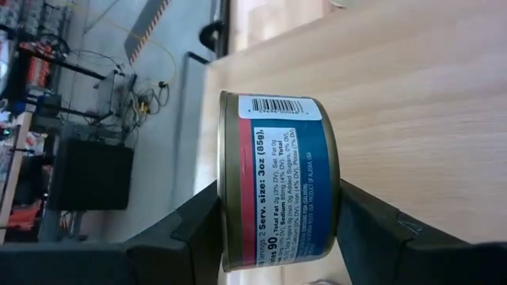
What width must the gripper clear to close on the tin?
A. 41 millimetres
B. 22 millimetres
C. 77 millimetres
A
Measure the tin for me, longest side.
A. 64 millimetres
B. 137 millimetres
A
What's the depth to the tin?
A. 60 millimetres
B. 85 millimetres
B
